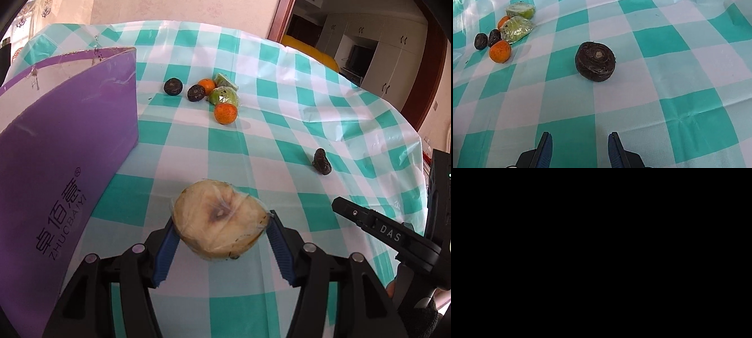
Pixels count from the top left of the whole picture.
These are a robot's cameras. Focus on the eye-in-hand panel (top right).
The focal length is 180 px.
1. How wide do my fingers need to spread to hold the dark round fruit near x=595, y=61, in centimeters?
Roughly 4.1cm.
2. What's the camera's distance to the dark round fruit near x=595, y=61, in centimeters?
16.8cm or so.
